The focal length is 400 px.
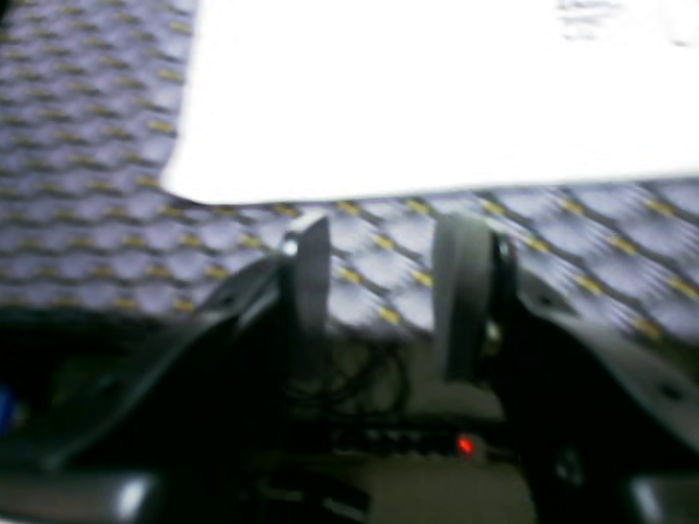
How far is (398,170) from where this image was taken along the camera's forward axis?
0.224 m

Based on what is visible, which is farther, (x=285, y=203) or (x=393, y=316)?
(x=285, y=203)

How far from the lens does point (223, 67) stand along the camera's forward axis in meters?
0.283

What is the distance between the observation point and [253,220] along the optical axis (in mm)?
240

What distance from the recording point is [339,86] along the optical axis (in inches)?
9.94

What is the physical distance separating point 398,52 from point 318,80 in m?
0.054

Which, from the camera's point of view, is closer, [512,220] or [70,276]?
[512,220]

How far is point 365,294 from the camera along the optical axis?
20.8 centimetres

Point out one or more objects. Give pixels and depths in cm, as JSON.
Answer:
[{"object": "T-shirt", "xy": [496, 94], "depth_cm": 22.0}]

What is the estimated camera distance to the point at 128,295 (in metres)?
0.247

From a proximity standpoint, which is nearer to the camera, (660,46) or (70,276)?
(660,46)

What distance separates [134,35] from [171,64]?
51 mm

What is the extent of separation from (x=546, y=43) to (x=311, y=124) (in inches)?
5.79

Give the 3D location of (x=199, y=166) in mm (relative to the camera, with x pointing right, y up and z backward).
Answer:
(-95, 61, -262)

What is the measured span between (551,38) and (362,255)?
0.168m

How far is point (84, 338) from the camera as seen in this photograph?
0.266 m

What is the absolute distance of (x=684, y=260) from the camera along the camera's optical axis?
170mm

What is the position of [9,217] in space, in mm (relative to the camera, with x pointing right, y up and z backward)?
(-234, 31, -294)
